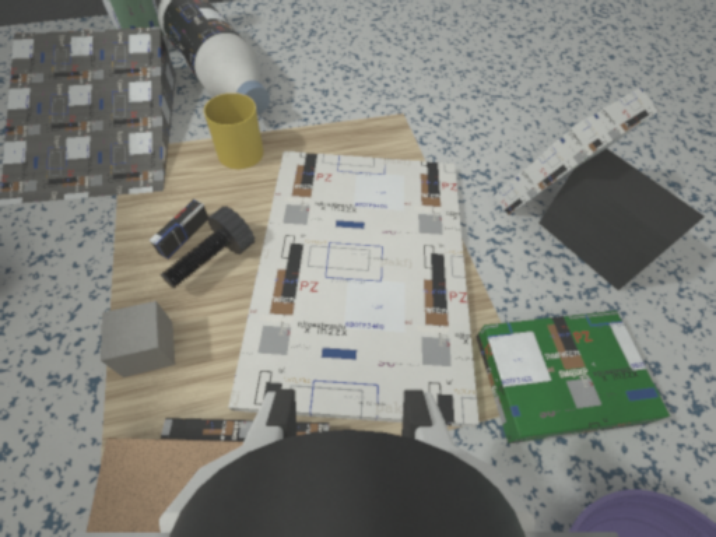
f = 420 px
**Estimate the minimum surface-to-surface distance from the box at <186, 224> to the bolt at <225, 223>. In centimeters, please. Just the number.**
1.6

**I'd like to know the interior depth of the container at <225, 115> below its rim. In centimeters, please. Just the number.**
4.8

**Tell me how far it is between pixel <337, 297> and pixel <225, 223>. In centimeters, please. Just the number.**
10.2

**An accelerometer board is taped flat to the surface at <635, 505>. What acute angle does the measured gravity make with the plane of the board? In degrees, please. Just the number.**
29

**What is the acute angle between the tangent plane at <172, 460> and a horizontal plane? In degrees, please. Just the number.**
11

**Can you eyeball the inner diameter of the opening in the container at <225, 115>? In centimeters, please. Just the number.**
4.3

